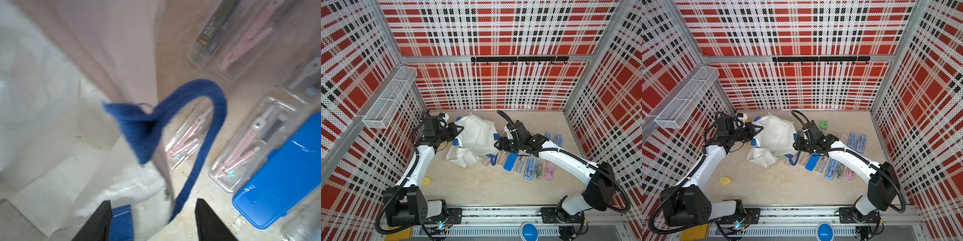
Q1. The blue case seen at column 300, row 162: nearer than 42 cm to the end effector's fingertips? Yes or no?
A1. Yes

